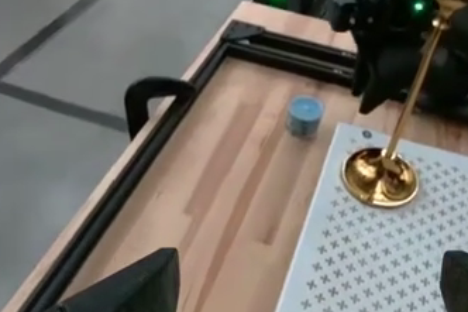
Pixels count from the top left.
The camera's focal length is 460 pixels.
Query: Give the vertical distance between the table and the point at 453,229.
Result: 0.154m
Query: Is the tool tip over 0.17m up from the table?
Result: yep
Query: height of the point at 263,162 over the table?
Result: 0.000m
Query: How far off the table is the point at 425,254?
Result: 0.154m
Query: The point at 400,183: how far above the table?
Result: 0.161m
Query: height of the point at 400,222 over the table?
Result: 0.154m
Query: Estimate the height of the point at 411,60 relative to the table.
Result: 0.185m
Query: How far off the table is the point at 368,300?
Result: 0.154m
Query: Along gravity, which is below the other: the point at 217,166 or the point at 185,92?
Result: the point at 217,166
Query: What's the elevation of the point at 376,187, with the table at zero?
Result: 0.161m
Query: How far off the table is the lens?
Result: 0.445m
